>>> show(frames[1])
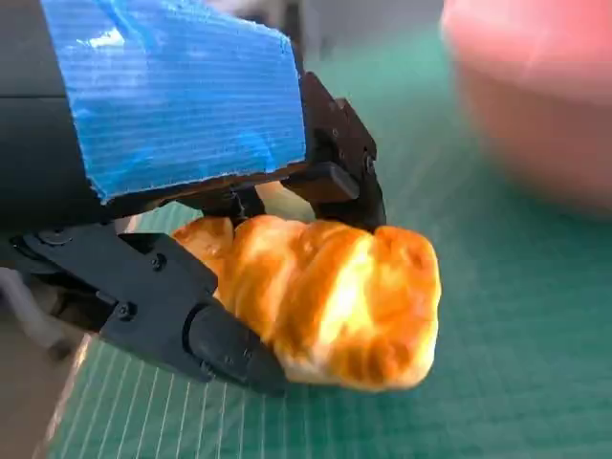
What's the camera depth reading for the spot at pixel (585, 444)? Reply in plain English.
Around 0.132 m.
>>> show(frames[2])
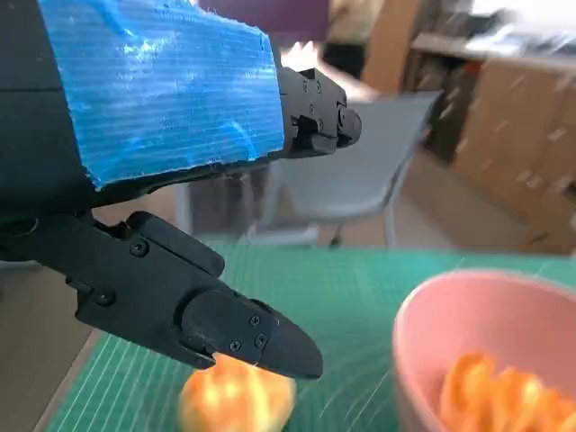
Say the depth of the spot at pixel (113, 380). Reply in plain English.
Somewhere near 0.274 m.
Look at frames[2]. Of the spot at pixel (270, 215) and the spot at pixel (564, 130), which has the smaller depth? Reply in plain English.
the spot at pixel (270, 215)
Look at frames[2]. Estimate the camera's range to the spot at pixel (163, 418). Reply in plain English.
0.251 m from the camera.
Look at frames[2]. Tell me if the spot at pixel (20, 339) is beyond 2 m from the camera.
no
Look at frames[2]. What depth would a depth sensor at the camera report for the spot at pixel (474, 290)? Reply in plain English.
The spot at pixel (474, 290) sits about 0.284 m away.
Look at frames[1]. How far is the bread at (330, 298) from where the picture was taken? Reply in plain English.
Somewhere near 0.121 m.
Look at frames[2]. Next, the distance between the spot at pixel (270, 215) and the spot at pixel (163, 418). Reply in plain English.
~0.719 m
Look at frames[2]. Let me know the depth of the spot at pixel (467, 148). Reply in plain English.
The spot at pixel (467, 148) sits about 2.289 m away.
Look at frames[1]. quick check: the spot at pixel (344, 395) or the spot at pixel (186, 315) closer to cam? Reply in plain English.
Closer: the spot at pixel (186, 315)
